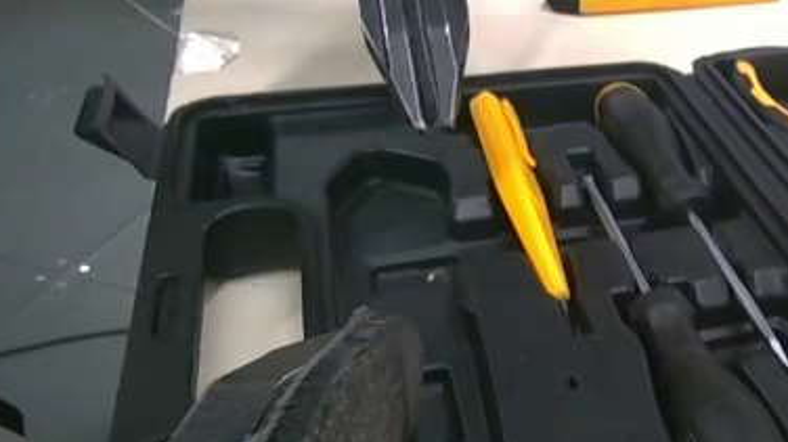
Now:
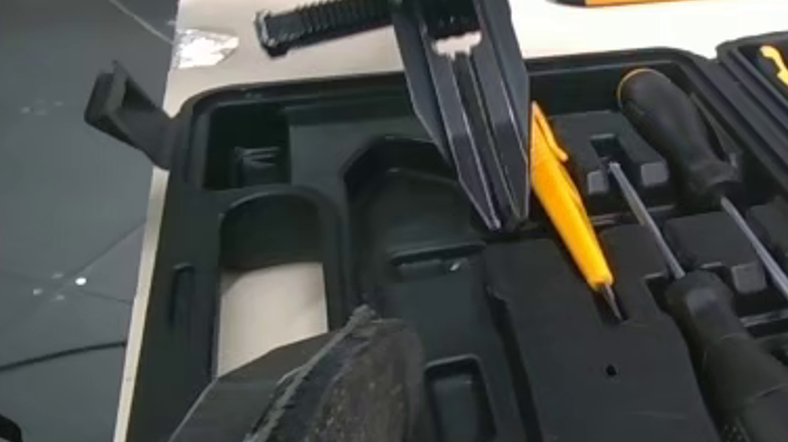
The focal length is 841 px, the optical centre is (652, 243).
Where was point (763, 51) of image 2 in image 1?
[738, 66]
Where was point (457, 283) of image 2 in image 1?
[432, 295]
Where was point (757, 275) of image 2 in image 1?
[720, 290]
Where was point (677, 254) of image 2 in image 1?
[644, 268]
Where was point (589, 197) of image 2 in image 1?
[561, 210]
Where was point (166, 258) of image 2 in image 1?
[151, 268]
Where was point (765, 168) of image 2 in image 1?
[733, 184]
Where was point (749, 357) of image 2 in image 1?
[705, 370]
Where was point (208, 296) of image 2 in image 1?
[190, 306]
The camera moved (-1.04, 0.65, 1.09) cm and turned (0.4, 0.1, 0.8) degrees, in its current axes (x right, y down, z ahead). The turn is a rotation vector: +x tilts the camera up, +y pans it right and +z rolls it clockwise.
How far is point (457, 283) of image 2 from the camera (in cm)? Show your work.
Match in image 1: (432, 295)
Lens distortion: small
Without the rotation = (432, 295) rotated by (-0.4, -0.1, -0.8) degrees = (431, 304)
Parallax in x = 431 − 457 = -26 px
Pixels from centre = 431 − 652 = -221 px
Depth = (focal length × move right − pixels from centre × move ahead) ÷ parallax = (841 × (-1.04) − (-221) × 1.09) ÷ (-26) = (-874.64 − (-240.89)) ÷ (-26) = -633.75 ÷ (-26) = 24.4 cm
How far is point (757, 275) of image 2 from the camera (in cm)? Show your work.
Match in image 1: (720, 290)
Lens distortion: small
Without the rotation = (720, 290) rotated by (-0.4, -0.1, -0.8) degrees = (719, 295)
Parallax in x = 719 − 757 = -38 px
Pixels from centre = 719 − 652 = 67 px
Depth = (focal length × move right − pixels from centre × move ahead) ÷ parallax = (841 × (-1.04) − 67 × 1.09) ÷ (-38) = (-874.64 − 73.03) ÷ (-38) = -947.67 ÷ (-38) = 24.9 cm
